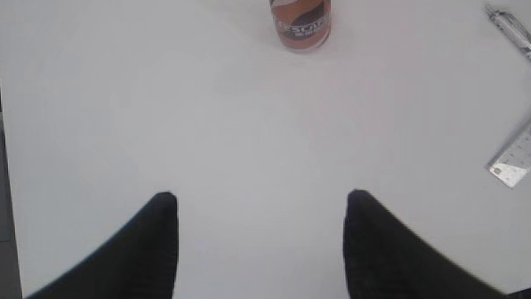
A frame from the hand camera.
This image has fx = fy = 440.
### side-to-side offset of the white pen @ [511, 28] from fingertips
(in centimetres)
Roughly 24.9 centimetres right.

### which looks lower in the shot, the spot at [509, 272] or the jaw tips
The spot at [509, 272] is lower in the shot.

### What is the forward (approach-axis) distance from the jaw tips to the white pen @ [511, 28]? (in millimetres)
The white pen @ [511, 28]: 331 millimetres.

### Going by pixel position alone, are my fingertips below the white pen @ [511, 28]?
Yes.

